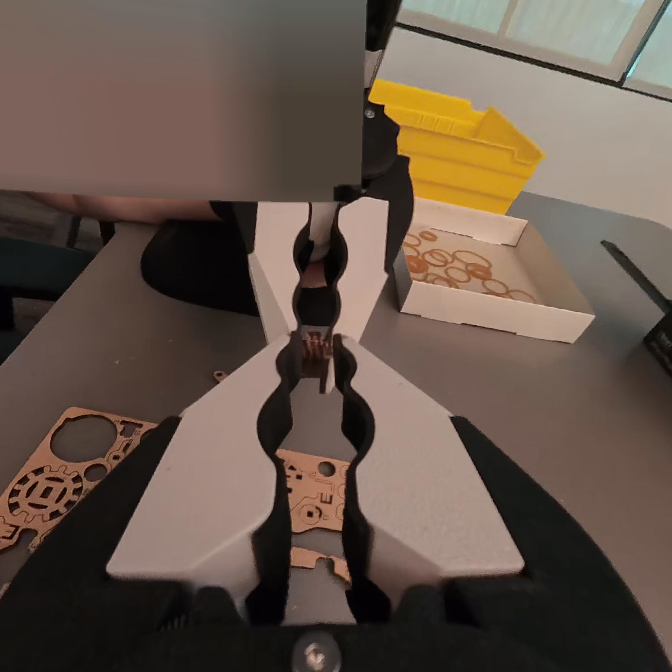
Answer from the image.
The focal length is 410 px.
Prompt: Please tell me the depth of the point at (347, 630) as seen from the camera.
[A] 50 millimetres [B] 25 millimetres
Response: [A]

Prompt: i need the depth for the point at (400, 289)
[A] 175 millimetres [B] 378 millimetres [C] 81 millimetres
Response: [B]

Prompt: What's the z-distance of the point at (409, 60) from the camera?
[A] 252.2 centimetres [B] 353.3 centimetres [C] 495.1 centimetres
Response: [A]

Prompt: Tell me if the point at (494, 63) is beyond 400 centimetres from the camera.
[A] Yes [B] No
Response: [B]

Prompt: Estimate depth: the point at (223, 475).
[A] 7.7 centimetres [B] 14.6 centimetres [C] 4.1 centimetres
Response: [A]

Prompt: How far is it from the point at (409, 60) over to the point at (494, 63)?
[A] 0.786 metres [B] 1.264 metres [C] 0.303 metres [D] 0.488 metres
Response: [D]

